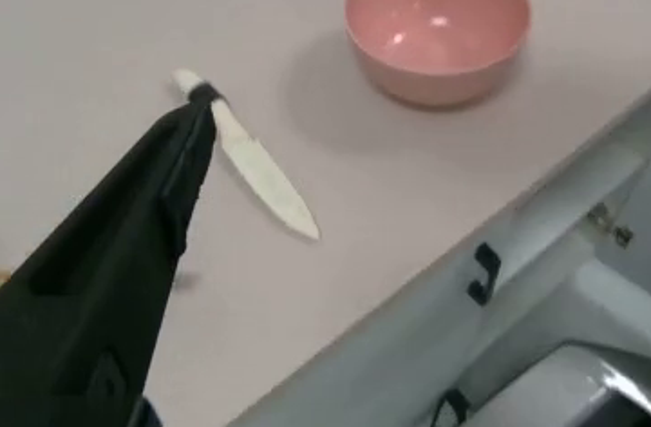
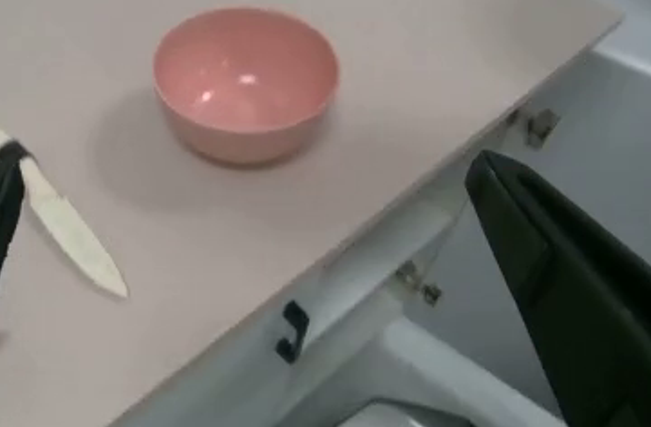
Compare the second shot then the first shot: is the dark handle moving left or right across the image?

Right.

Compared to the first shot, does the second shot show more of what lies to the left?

No.

